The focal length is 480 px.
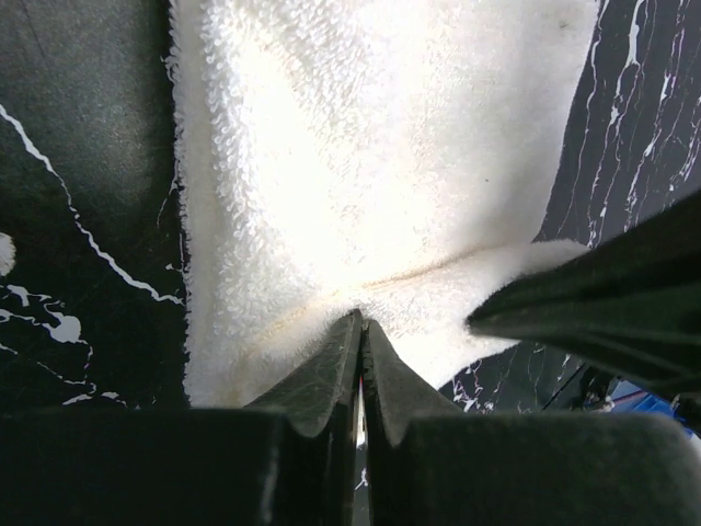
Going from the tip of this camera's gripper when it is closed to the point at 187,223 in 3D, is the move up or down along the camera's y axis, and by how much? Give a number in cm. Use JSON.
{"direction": "up", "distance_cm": 2.9}

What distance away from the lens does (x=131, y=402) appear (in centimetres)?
12.0

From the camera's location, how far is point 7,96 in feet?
0.262

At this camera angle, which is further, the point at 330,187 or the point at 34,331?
the point at 330,187

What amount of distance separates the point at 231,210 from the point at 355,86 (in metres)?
0.044

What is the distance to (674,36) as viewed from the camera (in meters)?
0.255

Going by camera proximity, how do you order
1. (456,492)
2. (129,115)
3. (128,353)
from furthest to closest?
(128,353) > (129,115) > (456,492)

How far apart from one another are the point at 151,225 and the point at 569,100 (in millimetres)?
156

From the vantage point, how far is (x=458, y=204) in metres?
0.162

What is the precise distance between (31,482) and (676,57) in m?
0.345

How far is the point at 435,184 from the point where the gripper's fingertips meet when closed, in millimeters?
51

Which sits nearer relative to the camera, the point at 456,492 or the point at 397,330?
the point at 456,492

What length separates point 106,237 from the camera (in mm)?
100

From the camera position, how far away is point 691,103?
1.055 ft

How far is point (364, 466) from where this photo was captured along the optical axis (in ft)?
0.150

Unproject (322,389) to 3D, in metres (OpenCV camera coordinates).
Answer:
(-0.005, 0.023, 0.088)

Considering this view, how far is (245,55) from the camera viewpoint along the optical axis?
0.097 m

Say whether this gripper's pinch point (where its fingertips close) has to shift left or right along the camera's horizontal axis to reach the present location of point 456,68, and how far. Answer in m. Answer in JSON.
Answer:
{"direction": "right", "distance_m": 0.028}

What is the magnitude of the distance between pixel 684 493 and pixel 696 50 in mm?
353

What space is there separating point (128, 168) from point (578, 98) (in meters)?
0.195

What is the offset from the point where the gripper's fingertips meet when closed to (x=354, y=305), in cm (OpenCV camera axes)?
(-0.1, -0.8, -0.7)

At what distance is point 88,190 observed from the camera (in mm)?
94

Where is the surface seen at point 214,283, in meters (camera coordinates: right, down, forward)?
(-0.032, 0.005, 0.114)

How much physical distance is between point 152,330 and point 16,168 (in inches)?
1.84

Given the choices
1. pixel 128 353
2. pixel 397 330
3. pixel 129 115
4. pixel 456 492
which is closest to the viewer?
pixel 456 492

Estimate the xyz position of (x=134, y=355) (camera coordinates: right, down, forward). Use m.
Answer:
(-0.052, 0.022, 0.115)
